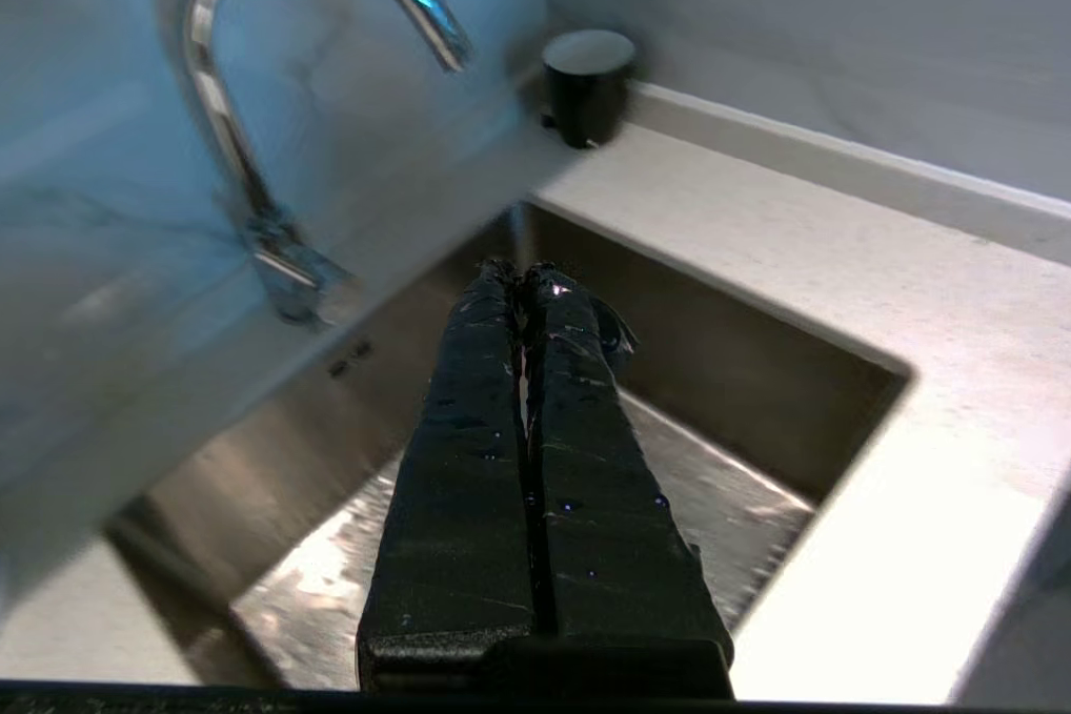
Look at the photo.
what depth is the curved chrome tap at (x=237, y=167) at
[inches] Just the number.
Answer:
21.7
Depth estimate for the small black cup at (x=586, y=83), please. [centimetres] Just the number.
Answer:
67.8
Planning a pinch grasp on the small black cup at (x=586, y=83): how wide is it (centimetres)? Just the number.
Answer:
8.4
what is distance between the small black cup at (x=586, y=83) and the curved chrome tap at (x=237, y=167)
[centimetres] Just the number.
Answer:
35.2
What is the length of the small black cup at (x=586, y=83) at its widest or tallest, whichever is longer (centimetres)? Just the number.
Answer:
11.8
